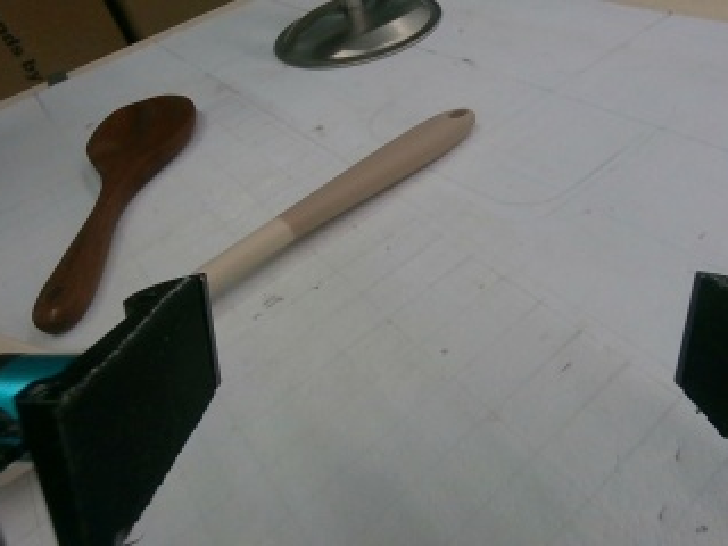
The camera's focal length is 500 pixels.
Q: Panning which way, left or right, would bring the handle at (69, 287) through the centre of the view before it exits?
1. left
2. right
A: 1.
Q: Suppose I mirror this picture across its vertical axis. Would the handle then appear on the left or right?
1. left
2. right
A: 2.
